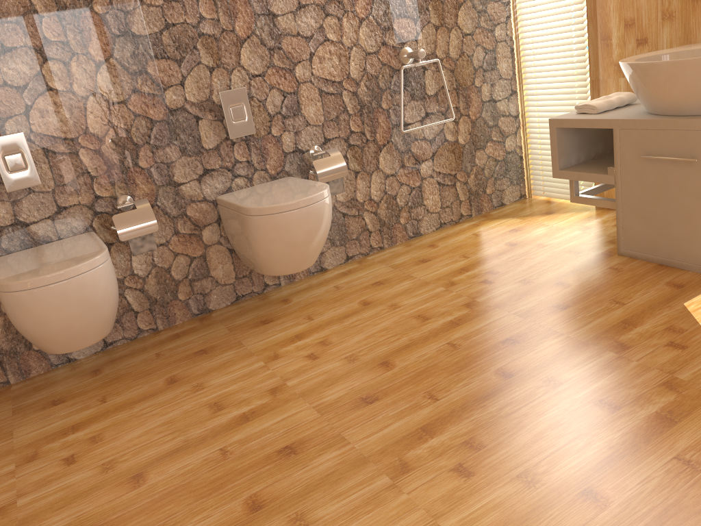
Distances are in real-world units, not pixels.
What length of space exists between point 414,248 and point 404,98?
75 centimetres

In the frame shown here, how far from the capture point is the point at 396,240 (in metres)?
3.17

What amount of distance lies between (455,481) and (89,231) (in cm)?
174

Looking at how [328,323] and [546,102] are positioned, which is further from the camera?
[546,102]

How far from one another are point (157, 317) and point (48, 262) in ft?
2.12

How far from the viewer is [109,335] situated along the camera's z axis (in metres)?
2.54

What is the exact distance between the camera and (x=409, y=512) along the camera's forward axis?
1.38 meters

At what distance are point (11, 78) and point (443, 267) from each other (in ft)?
6.17

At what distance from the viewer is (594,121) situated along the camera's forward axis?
2455 millimetres

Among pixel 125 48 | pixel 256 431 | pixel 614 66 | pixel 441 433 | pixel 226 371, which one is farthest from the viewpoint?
pixel 614 66

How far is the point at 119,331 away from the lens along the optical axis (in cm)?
256

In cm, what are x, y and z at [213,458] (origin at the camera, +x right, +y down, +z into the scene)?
(-39, 55, 171)

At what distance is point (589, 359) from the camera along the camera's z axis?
1.84m

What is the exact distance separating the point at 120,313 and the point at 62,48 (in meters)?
1.05

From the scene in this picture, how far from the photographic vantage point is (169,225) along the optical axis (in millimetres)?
2572

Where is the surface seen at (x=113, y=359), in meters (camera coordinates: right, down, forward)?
(-0.96, 0.39, 2.48)

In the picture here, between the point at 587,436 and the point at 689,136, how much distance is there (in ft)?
4.03

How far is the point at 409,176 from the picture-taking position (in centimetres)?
313

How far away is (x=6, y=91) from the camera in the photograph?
7.17ft

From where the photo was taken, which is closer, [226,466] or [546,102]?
[226,466]

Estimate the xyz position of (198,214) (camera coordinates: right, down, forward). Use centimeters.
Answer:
(-66, -21, 263)

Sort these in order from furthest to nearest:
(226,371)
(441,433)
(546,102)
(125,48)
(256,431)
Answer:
1. (546,102)
2. (125,48)
3. (226,371)
4. (256,431)
5. (441,433)
